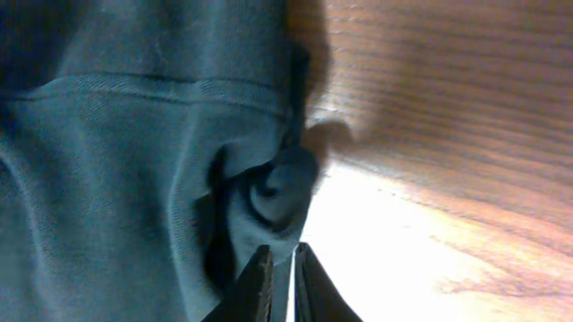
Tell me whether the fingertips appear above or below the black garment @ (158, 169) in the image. below
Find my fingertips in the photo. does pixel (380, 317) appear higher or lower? lower
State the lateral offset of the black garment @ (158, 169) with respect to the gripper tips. left 5.6 centimeters
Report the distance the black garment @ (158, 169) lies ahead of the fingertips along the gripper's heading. 4.4 centimeters
